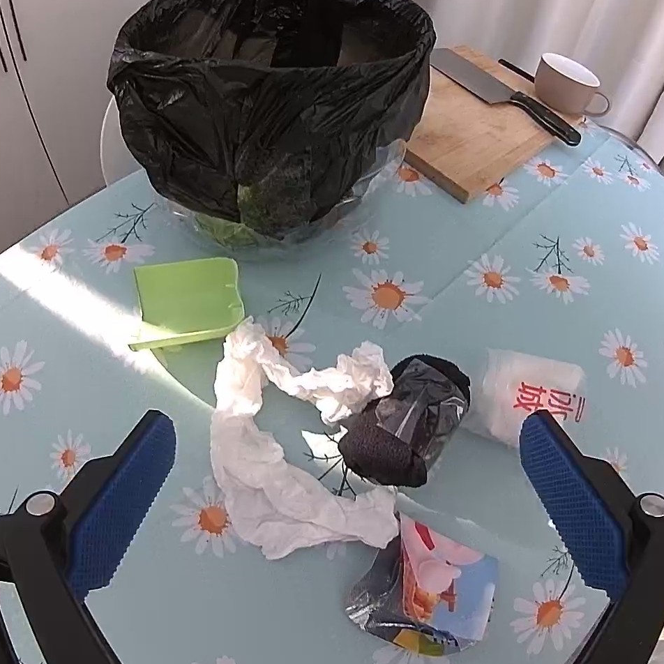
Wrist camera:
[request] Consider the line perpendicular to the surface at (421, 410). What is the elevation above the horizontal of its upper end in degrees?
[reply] 88°
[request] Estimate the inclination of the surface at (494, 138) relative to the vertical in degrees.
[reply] 90°
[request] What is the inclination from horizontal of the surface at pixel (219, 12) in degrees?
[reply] 81°
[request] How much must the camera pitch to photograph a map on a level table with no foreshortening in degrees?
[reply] 29°
